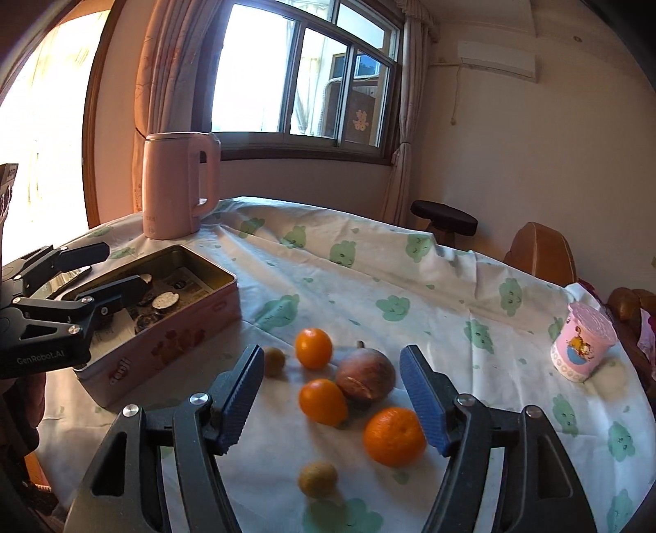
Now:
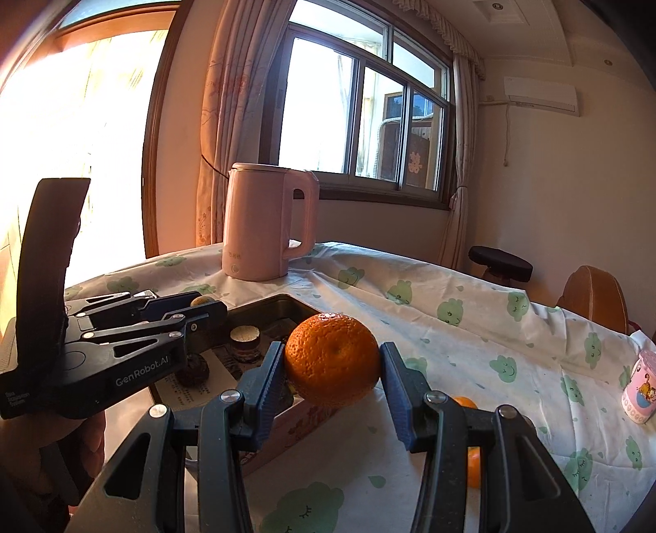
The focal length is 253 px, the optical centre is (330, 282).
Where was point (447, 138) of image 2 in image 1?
[392, 97]
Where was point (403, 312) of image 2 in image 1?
[294, 255]
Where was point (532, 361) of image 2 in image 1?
[432, 303]
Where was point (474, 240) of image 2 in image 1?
[418, 195]
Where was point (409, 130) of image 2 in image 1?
[351, 89]
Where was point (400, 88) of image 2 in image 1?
[344, 49]
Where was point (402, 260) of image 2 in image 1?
[303, 207]
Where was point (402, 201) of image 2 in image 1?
[341, 157]
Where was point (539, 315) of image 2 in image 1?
[443, 257]
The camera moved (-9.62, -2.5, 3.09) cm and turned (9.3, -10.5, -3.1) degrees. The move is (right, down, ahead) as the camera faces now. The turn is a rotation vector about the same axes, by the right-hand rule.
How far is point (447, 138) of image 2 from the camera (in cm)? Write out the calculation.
Same point in image 1: (392, 97)
Lens distortion: too large to triangulate
Depth: about 187.2 cm
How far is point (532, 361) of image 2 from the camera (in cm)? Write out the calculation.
Same point in image 1: (432, 303)
Lens distortion: too large to triangulate
Depth: about 27.2 cm
